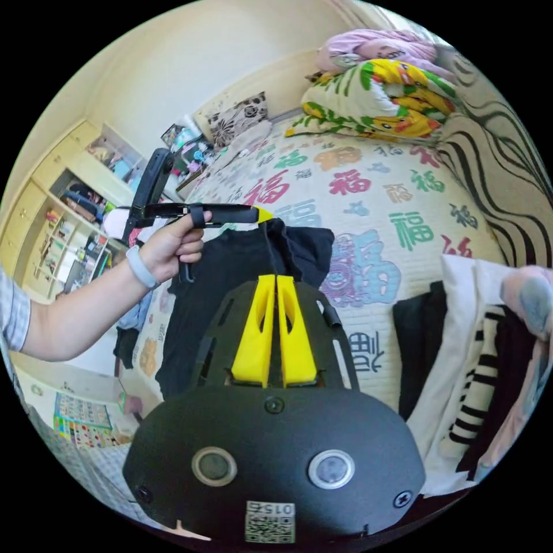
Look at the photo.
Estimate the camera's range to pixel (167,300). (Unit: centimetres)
50.3 centimetres.
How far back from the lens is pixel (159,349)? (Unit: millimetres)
426 millimetres.
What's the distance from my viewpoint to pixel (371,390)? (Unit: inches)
6.8 inches.
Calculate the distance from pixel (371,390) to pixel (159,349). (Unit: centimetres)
58.8 centimetres.
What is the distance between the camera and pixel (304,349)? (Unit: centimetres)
6.8 centimetres.
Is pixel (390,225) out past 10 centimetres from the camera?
Yes.
